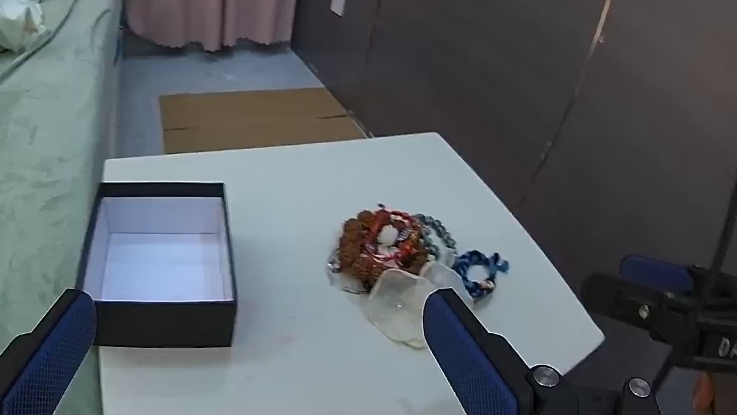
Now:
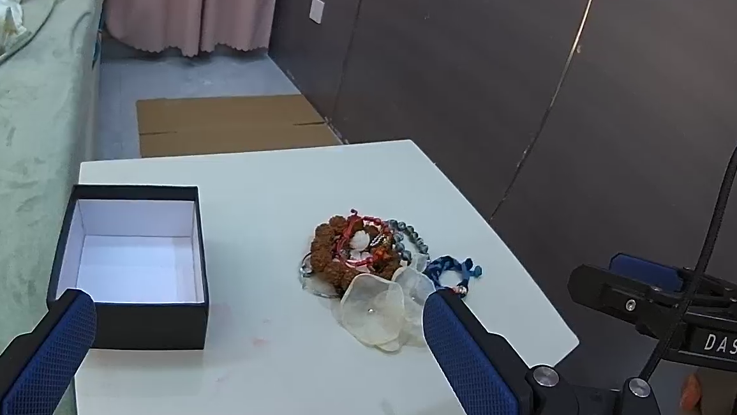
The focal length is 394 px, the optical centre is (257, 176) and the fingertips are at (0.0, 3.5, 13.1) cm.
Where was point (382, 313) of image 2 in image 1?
[410, 308]
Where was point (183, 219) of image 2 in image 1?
[210, 215]
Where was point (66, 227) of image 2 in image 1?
[92, 225]
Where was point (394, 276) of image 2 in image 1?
[422, 271]
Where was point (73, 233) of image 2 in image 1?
[98, 232]
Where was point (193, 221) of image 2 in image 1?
[220, 217]
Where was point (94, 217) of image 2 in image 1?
[120, 215]
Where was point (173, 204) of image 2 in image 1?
[199, 200]
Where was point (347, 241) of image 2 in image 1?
[375, 236]
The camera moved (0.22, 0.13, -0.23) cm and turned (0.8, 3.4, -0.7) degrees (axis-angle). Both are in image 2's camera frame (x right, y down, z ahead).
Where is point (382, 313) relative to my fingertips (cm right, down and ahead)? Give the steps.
Same point in image 1: (410, 308)
Lens distortion: too large to triangulate
Estimated depth ≈ 28.8 cm
Right of the camera ≈ 10.0 cm
Down from the camera ≈ 10.8 cm
From the fingertips = (right, down, depth) - fingertips = (10.0, 10.8, 28.8) - (0.0, 3.5, 13.1) = (10.0, 7.3, 15.7) cm
Would closing now pinch that exact spot? no
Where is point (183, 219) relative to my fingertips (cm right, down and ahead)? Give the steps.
Same point in image 1: (210, 215)
Lens distortion: small
Without the rotation = (210, 215) rotated by (-0.8, -3.4, 0.7) degrees = (185, 220)
Disparity in x = 185 - 183 = 2 px, too small to triangulate
Estimated depth ≈ 32.5 cm
Right of the camera = (x - centre x) * depth / focal length = (183 - 257) * 32.5 / 394 = -6.1 cm
Down from the camera = (y - centre y) * depth / focal length = (219 - 176) * 32.5 / 394 = 3.5 cm
From the fingertips = (right, down, depth) - fingertips = (-6.1, 3.5, 32.5) - (0.0, 3.5, 13.1) = (-6.1, 0.0, 19.4) cm
Would closing now pinch that exact spot? no
